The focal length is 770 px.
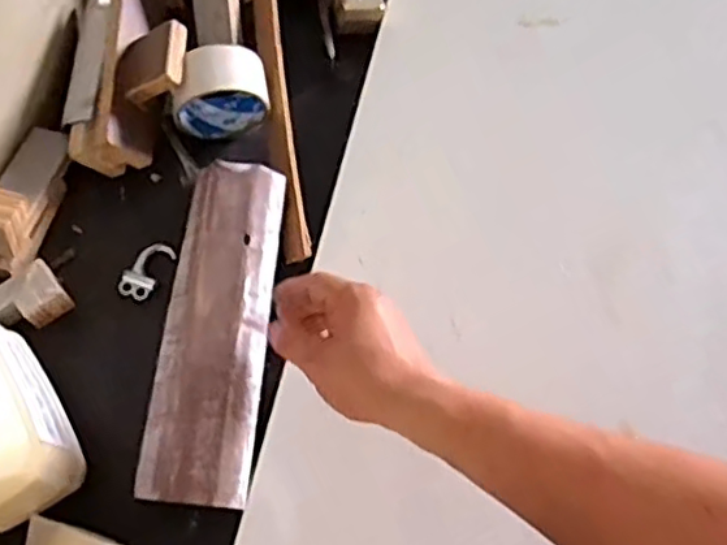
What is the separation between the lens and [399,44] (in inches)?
29.62

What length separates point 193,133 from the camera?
0.70 metres

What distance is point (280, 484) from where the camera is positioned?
615 mm

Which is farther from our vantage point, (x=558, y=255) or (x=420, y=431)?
(x=558, y=255)

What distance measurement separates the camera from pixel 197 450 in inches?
22.79

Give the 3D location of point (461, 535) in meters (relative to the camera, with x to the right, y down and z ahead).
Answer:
(0.081, 0.220, 0.645)

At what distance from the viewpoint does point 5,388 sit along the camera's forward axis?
0.48 m

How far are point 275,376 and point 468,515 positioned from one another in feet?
0.66

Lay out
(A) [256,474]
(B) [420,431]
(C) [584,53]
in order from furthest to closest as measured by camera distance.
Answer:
(C) [584,53] > (A) [256,474] > (B) [420,431]

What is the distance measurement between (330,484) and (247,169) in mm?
274

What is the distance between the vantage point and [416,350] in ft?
1.72

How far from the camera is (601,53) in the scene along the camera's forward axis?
75.6 cm

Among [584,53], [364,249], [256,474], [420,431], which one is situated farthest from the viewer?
[584,53]

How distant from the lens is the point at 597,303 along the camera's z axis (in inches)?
26.65

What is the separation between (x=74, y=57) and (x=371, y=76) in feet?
0.91

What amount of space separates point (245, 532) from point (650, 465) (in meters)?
0.32

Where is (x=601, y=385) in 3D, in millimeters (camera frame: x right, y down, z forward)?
(197, 94, 650)

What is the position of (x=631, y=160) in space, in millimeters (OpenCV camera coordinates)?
(241, -101, 715)

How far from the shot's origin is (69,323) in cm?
66.3

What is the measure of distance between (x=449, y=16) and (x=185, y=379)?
16.96 inches

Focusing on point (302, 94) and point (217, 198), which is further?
point (302, 94)

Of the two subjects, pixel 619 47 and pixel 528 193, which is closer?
pixel 528 193

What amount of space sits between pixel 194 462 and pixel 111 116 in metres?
0.30
